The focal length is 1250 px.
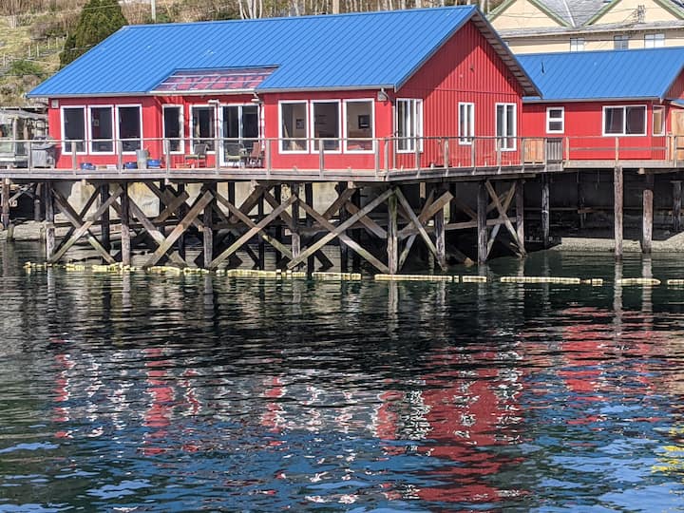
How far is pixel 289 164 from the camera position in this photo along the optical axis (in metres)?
39.2

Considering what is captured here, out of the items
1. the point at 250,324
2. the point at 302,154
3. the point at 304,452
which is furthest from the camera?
the point at 302,154

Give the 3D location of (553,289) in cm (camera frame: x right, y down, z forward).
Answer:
(625, 97, 3712)

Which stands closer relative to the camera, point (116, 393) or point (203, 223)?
point (116, 393)

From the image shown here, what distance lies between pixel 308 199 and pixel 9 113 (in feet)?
52.1

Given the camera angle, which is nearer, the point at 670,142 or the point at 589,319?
the point at 589,319

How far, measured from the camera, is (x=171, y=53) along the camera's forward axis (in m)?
45.0

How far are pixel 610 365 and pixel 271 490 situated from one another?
10.4m

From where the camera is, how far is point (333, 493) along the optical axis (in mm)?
17688

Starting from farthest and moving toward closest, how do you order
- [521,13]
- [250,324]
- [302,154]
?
1. [521,13]
2. [302,154]
3. [250,324]

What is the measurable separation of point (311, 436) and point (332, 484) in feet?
8.06

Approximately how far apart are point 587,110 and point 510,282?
13.5 m

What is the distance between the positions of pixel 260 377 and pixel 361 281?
13.9 metres

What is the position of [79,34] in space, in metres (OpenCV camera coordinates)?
(-16.00, -13.51, 76.44)

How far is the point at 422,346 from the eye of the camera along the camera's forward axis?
28.3 meters

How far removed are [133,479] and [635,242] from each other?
109 ft

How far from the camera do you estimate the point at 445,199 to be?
131ft

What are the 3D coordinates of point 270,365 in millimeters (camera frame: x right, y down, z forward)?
(-1496, 2268, 26172)

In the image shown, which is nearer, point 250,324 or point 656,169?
point 250,324

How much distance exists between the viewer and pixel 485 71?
145ft

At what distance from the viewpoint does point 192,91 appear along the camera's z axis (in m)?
40.7

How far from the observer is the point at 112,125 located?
140 feet

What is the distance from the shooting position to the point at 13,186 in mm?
59031
